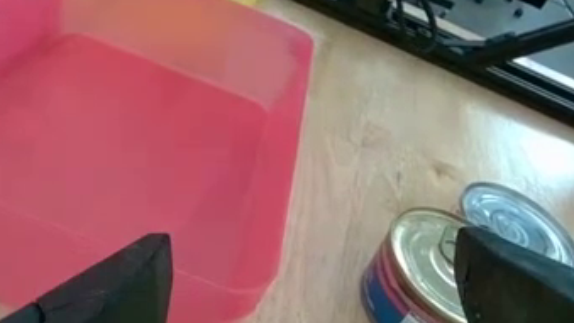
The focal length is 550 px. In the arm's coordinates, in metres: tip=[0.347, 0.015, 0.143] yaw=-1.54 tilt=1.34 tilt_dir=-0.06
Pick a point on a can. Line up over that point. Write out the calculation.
Can: at (412, 301)
Where the gripper would land: below the image
Gap right in the image ≈ 0.107 m
Gap up in the image ≈ 0.102 m
Image right, in the arm's axes = (cos(yaw), sin(yaw)) = (cos(-1.54), sin(-1.54)) = (0.031, -1.000)
Image up, in the arm's axes = (-sin(yaw), cos(yaw)) = (1.000, 0.031)
Move = gap right × image right + gap up × image up = 0.107 × (0.031, -1.000) + 0.102 × (1.000, 0.031) = (0.105, -0.104) m
Target = tip + move = (0.347, 0.015) + (0.105, -0.104) = (0.452, -0.089) m
Length of the move = √(0.105² + (-0.104)²) = 0.148 m
Lined up to begin with (within 0.02 m)? 0.148 ≥ 0.02, so no
